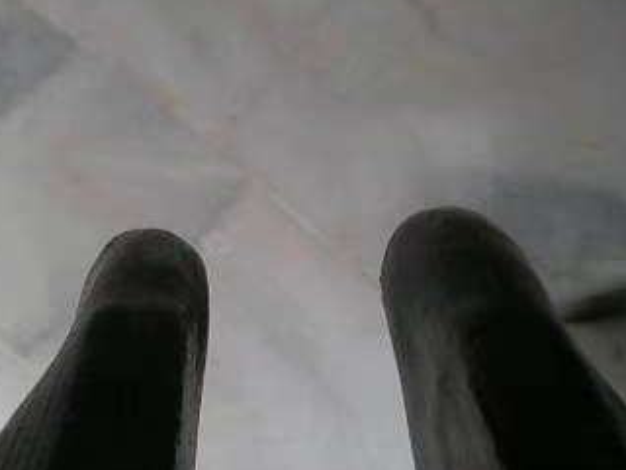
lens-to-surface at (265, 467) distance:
667 millimetres
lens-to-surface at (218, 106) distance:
639 millimetres
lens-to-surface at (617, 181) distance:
632 millimetres
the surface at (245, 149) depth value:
642 millimetres
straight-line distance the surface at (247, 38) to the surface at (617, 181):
309 millimetres
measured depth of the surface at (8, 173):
654 millimetres
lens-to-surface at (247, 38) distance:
632 millimetres
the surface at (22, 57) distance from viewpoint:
643 millimetres
